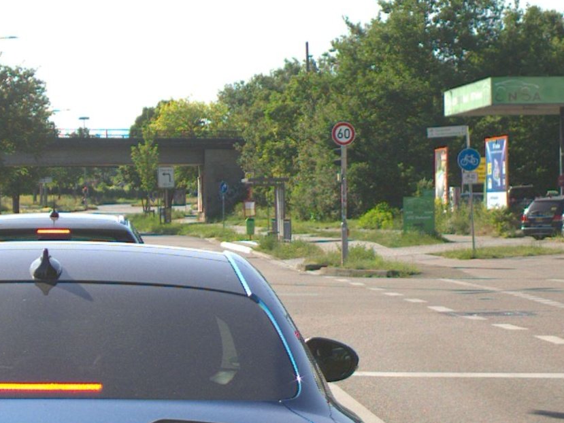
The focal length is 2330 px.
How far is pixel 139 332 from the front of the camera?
5585 mm

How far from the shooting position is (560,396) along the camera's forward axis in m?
19.7

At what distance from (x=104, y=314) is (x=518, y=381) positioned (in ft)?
51.9

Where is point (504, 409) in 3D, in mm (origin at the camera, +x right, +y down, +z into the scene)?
(1738, 1544, 18395)

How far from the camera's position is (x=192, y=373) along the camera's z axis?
550cm

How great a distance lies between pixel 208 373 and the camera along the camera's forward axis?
18.3 ft

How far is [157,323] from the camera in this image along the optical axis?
18.0 feet

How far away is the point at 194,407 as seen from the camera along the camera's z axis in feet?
17.8

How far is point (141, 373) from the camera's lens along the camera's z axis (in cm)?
545

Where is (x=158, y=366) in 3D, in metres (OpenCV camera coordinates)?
(-0.29, 0.36, 5.51)

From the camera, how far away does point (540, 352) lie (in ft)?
82.2

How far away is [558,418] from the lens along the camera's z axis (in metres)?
17.6

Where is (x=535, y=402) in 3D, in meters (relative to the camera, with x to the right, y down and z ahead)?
(2.03, 1.52, 18.91)
